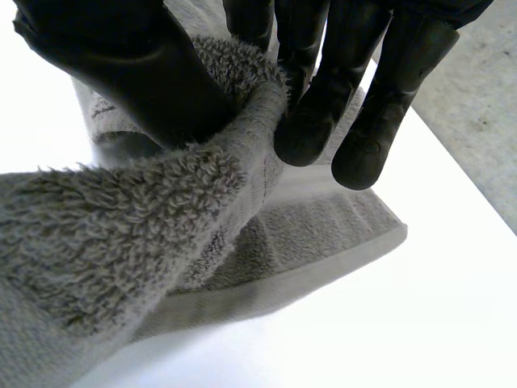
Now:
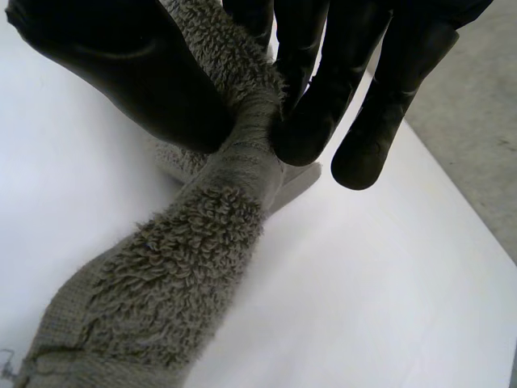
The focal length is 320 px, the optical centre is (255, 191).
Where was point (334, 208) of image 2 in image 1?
[418, 272]
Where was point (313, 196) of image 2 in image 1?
[396, 256]
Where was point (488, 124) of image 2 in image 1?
out of view
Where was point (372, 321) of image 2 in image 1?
out of view
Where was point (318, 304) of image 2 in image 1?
out of view
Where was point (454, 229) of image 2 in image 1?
out of view
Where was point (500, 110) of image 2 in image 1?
out of view
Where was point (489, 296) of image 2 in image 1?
out of view
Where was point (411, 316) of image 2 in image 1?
out of view
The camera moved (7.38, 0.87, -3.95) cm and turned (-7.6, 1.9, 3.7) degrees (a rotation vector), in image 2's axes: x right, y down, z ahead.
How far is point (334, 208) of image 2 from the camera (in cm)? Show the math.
Match in image 1: (418, 272)
Lens distortion: small
With the camera's turn undone = (418, 272) rotated by (7.6, -1.9, -3.7) degrees = (405, 217)
Parallax in x = 405 - 334 = 71 px
Pixels from centre = 405 - 255 = 150 px
Depth = (focal length · move right - pixels from centre · move ahead) / parallax = (320 · 7.38 - 150 · (-3.95)) / 71 = (2361.6 - (-592.5)) / 71 = 2954.1 / 71 = 41.6 cm
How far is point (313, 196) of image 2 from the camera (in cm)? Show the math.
Match in image 1: (396, 256)
Lens distortion: small
With the camera's turn undone = (396, 256) rotated by (7.6, -1.9, -3.7) degrees = (384, 204)
Parallax in x = 384 - 313 = 71 px
Pixels from centre = 384 - 255 = 129 px
Depth = (focal length · move right - pixels from centre · move ahead) / parallax = (320 · 7.38 - 129 · (-3.95)) / 71 = (2361.6 - (-509.55)) / 71 = 2871.15 / 71 = 40.4 cm
